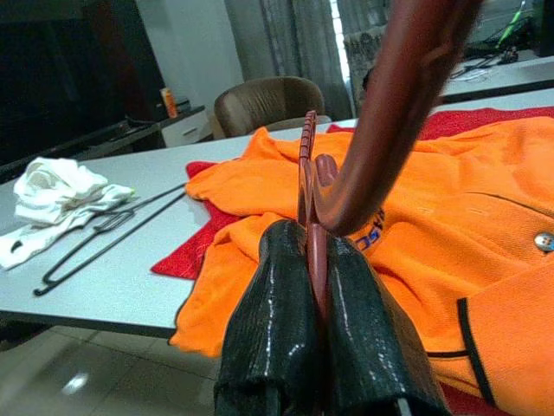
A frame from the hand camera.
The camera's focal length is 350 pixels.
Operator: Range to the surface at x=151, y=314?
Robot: 35.8 cm
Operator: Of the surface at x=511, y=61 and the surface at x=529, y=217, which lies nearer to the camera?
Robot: the surface at x=529, y=217
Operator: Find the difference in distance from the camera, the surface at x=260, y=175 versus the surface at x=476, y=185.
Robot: 25.8 cm
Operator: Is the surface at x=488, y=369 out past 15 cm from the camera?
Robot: yes
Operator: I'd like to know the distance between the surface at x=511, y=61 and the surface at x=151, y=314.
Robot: 119.9 cm
